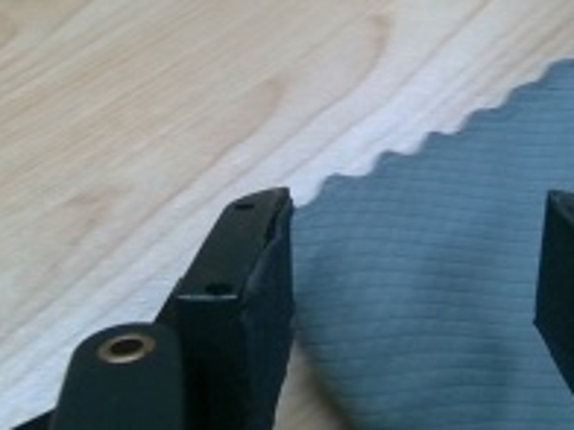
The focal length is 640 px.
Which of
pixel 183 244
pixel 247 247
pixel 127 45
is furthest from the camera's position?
pixel 127 45

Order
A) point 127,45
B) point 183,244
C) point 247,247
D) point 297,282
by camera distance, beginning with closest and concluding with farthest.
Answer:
point 247,247 < point 297,282 < point 183,244 < point 127,45

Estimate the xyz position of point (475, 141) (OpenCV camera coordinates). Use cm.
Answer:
(4.1, -1.6, 13.3)

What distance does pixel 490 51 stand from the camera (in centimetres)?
15.6

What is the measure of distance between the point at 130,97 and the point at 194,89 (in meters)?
0.015

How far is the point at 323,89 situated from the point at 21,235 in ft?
0.244

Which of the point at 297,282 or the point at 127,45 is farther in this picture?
the point at 127,45

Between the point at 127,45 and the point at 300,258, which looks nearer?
the point at 300,258

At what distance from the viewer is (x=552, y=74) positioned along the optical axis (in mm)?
150

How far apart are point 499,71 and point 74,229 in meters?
0.106

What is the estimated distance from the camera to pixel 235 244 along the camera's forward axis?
0.275ft

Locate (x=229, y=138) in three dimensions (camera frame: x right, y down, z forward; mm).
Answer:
(-13, -18, 148)

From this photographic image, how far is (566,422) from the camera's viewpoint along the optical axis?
96 mm

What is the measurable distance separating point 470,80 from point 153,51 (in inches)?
3.09

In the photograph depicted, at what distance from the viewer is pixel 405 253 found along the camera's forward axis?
111 millimetres

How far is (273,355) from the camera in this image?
0.086 m

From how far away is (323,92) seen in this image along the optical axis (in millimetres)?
153

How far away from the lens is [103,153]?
0.148 meters

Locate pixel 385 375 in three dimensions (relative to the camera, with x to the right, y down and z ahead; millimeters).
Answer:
(16, 25, 100)

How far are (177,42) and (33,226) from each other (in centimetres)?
5.7

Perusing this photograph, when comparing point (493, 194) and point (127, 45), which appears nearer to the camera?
point (493, 194)

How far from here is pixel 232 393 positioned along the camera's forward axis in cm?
7.5

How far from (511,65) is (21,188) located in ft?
0.387
